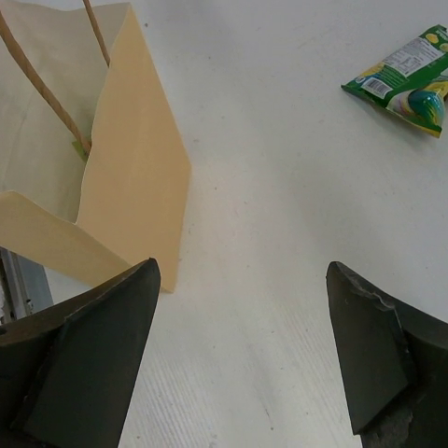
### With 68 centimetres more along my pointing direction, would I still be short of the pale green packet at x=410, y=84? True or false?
false

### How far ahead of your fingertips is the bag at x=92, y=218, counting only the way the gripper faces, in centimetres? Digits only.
5.2

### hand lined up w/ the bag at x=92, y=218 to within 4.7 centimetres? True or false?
false

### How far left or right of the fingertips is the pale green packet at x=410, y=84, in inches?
7.0 to the right

